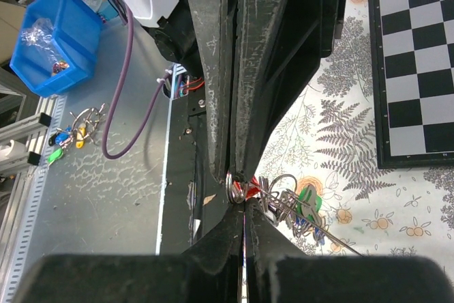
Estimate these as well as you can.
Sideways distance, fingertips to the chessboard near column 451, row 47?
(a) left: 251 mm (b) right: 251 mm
b
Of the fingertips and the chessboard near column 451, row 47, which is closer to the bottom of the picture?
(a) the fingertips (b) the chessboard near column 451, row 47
a
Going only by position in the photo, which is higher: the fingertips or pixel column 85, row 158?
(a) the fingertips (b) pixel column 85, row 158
b
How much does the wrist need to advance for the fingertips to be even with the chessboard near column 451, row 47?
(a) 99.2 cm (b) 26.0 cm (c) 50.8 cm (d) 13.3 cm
b
